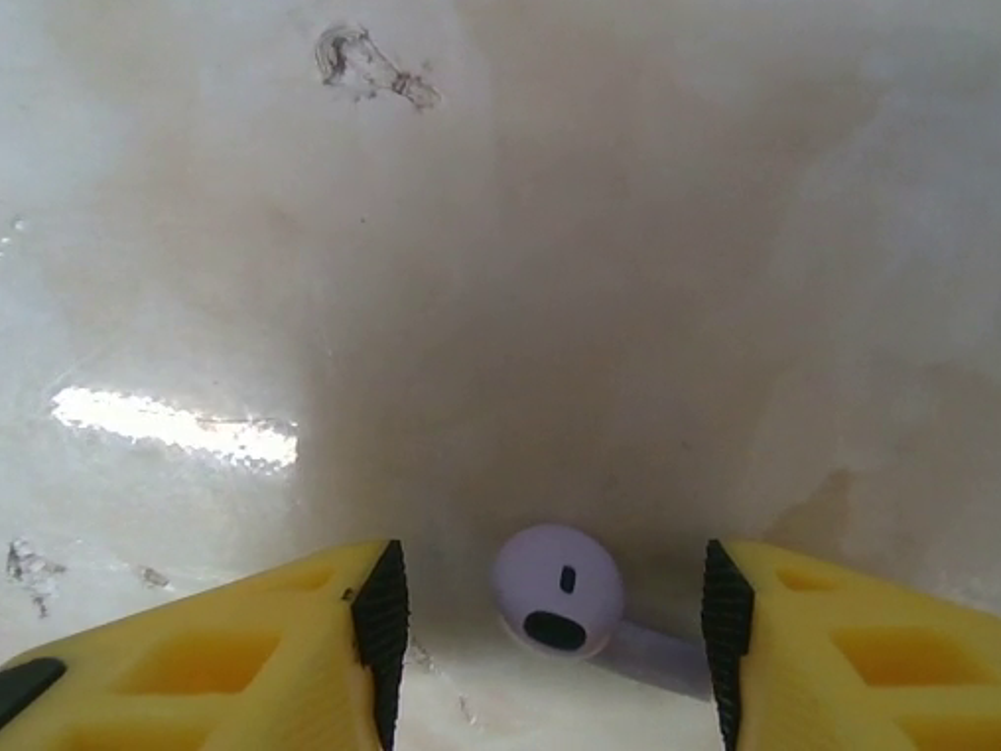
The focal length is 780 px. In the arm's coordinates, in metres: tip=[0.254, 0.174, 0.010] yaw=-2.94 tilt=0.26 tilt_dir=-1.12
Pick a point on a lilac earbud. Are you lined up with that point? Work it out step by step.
Lilac earbud: pixel (554, 578)
Going straight down, the gripper lands at: (557, 579)
Offset right in the picture ≈ -0.001 m
Offset up in the picture ≈ 0.001 m
Picture right, in the arm's axes = (cos(yaw), sin(yaw)) = (cos(-2.94), sin(-2.94)) = (-0.980, -0.200)
Picture up, in the arm's axes = (-sin(yaw), cos(yaw)) = (0.200, -0.980)
Move = offset right × picture right + offset up × picture up = -0.001 × (-0.980, -0.200) + 0.001 × (0.200, -0.980) = (0.001, -0.001) m
New position = tip + move = (0.254, 0.174) + (0.001, -0.001) = (0.255, 0.173) m
Length of the move = √(0.001² + (-0.001)²) = 0.001 m
Lined up (within 0.02 m)? 0.001 < 0.02, so yes
